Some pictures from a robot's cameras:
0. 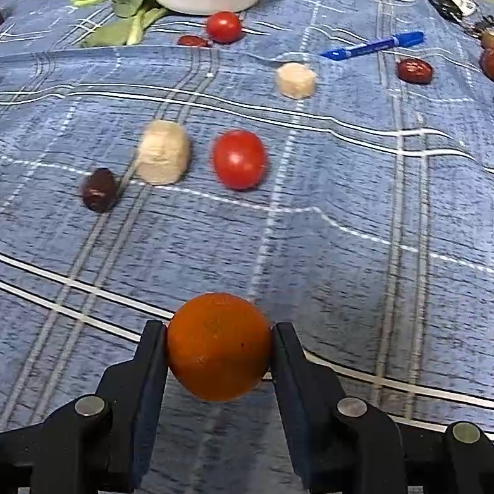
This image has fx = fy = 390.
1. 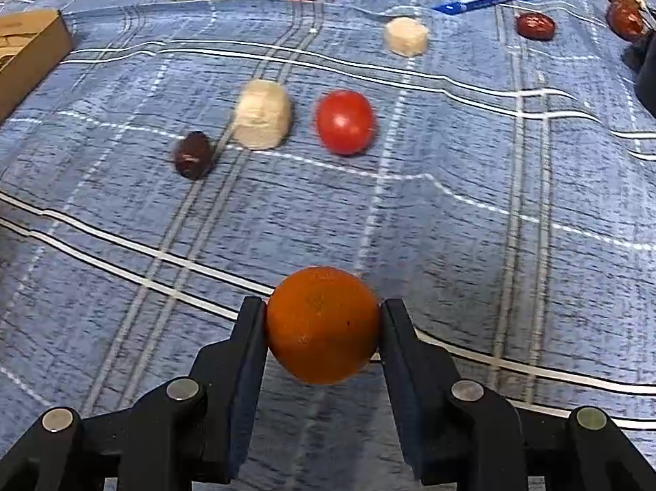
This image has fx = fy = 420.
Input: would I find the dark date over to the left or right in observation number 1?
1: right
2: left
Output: 2
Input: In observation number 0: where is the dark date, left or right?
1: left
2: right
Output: 1
